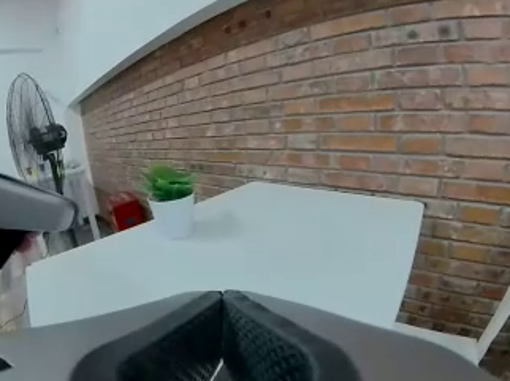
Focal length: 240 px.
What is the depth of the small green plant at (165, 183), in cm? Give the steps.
Real size: about 9.9 cm
Edges: (148, 183), (192, 183)
Apparent size = 192 - 148 = 44 px
Distance = focal length * real size / apparent size = 240 * 9.9 / 44 = 54.0 cm
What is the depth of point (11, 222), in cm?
12.8
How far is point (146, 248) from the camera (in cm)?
50.1
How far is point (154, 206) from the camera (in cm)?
51.9
